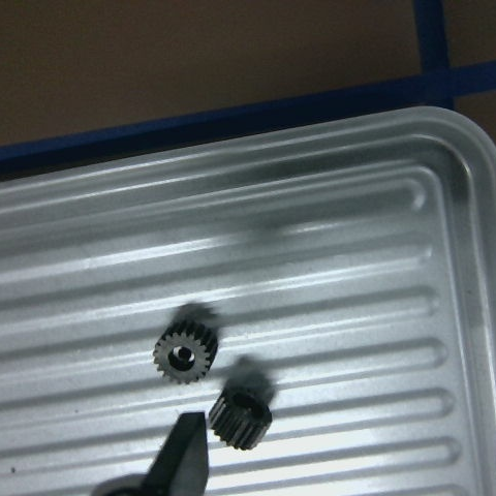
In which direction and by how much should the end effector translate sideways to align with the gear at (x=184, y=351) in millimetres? 60 millimetres to the left.
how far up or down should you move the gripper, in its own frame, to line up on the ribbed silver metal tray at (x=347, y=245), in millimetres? 57 millimetres up.
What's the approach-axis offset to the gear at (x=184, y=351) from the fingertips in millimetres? ~21 millimetres.
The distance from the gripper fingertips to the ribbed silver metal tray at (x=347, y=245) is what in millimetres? ~60 millimetres.
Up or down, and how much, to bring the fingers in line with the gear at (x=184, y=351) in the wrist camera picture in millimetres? 17 millimetres up.
